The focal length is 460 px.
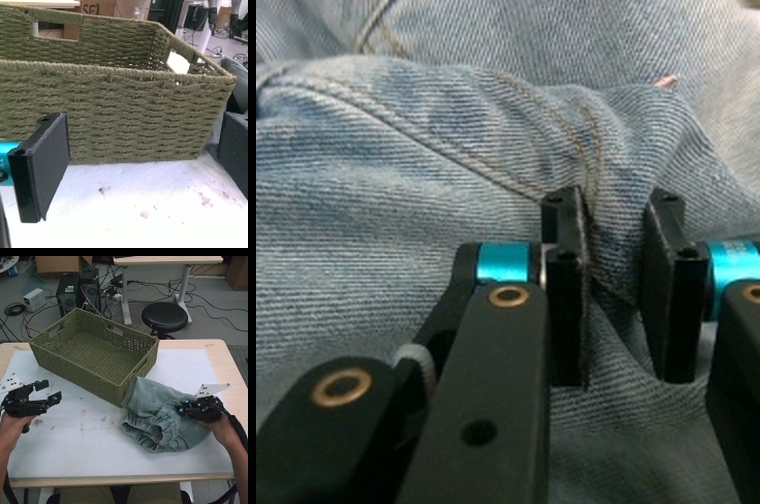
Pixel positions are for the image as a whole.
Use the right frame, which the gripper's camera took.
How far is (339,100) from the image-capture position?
125mm

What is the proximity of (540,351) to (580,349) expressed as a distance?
1.17 inches

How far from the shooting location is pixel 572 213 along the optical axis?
10.1 centimetres

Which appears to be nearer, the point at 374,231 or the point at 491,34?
the point at 374,231

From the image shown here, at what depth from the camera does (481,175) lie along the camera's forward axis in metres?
0.128

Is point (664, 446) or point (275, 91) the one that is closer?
point (664, 446)

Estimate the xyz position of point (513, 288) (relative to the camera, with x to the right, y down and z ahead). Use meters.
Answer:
(0.001, 0.006, 0.078)

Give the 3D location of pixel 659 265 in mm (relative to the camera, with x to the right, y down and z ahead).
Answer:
(31, 3, 91)

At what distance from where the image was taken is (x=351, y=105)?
0.125 meters

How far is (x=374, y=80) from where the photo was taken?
0.130 meters

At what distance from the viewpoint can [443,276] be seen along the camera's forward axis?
11.5 cm

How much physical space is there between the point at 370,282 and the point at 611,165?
0.064 meters

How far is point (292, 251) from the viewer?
11.2 cm

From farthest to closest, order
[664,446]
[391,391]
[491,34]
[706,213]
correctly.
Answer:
1. [491,34]
2. [706,213]
3. [664,446]
4. [391,391]

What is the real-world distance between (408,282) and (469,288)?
0.032m

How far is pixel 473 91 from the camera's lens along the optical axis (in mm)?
128

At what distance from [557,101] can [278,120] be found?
7.1 cm
